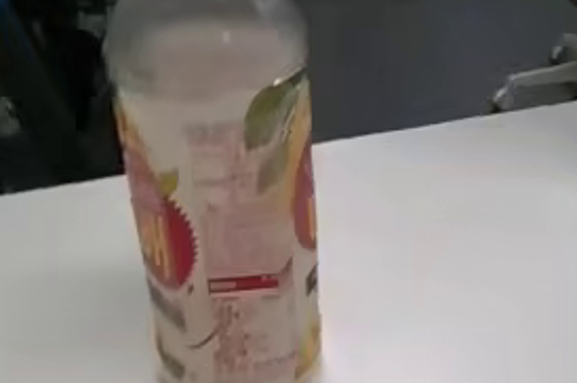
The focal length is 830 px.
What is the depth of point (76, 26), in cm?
78.1
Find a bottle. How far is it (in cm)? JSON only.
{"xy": [213, 158], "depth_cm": 26.7}
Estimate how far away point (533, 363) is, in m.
0.348
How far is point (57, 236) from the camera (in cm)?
43.5
